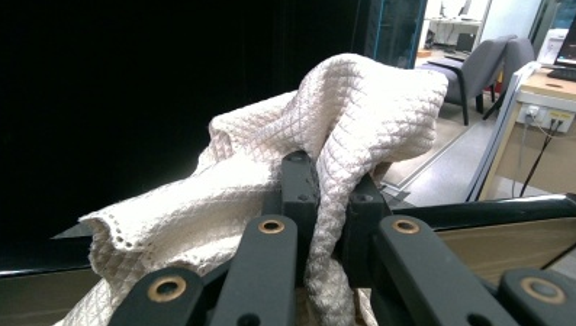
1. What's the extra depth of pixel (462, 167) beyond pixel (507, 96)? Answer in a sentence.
The depth gap between pixel (507, 96) and the farther pixel (462, 167) is 80 cm.
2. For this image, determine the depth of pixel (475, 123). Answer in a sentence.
In this image, the depth of pixel (475, 123) is roughly 296 cm.
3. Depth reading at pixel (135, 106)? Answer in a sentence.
From the look of it, pixel (135, 106) is 109 cm from the camera.
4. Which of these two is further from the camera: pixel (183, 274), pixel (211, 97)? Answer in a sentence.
Checking pixel (183, 274) against pixel (211, 97), the farther from the camera turns out to be pixel (211, 97).
